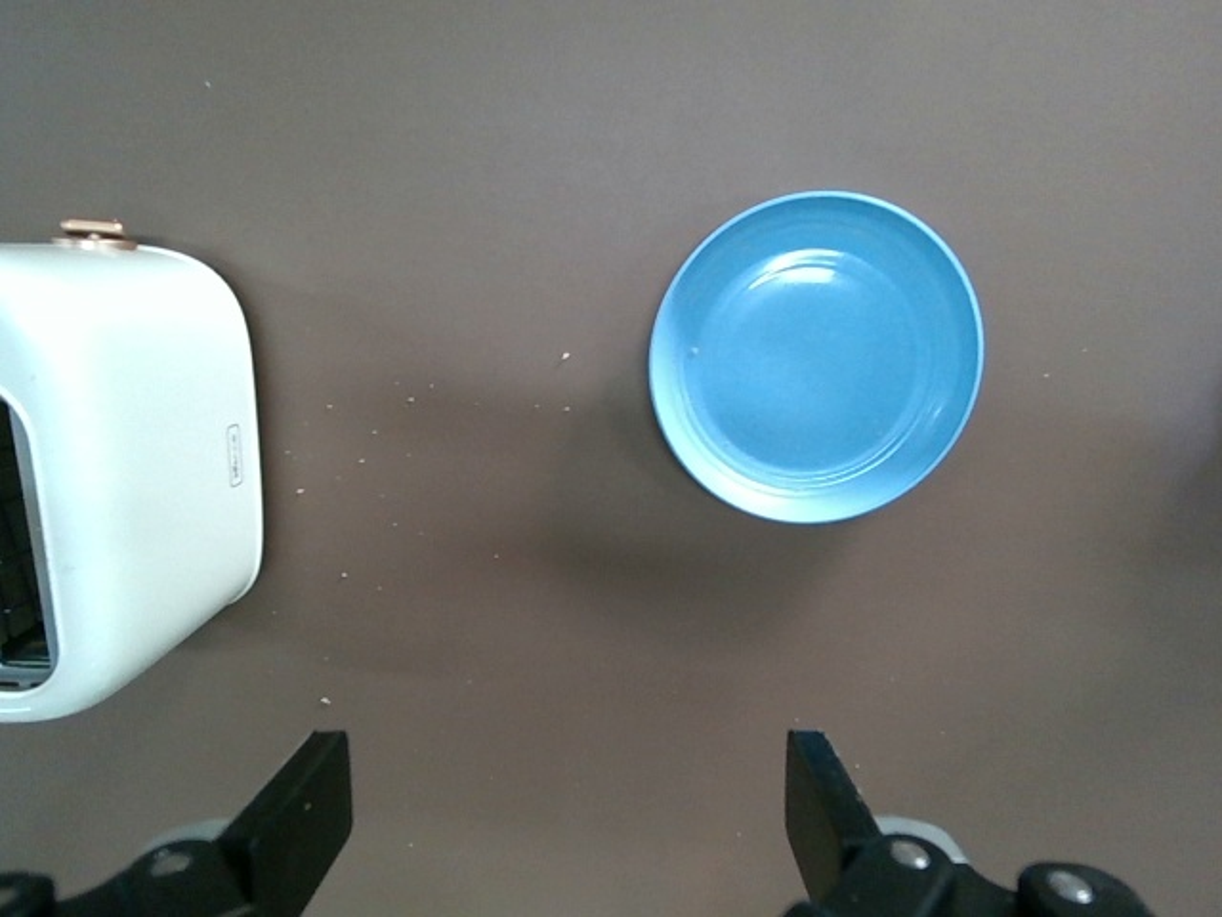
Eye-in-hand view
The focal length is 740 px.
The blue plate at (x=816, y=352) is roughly 0.197 m across.
